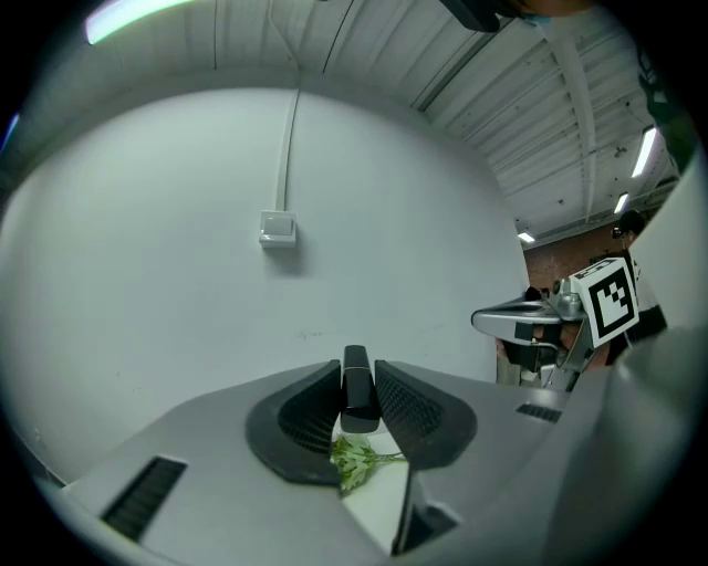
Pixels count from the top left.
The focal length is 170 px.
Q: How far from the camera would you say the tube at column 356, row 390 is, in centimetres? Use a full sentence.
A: The tube at column 356, row 390 appears at a camera distance of 9.9 cm.
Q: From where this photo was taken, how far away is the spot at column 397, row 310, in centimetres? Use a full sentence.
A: The range from the camera to the spot at column 397, row 310 is 49.8 cm.
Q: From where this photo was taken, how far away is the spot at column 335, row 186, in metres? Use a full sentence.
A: The spot at column 335, row 186 lies at roughly 0.491 m from the camera.
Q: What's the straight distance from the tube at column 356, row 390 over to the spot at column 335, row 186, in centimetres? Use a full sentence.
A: The distance separating the tube at column 356, row 390 and the spot at column 335, row 186 is roughly 54.9 cm.
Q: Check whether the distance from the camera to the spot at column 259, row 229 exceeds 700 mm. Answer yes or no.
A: no
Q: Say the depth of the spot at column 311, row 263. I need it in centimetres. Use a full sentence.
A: In this image, the depth of the spot at column 311, row 263 is roughly 42.4 cm.
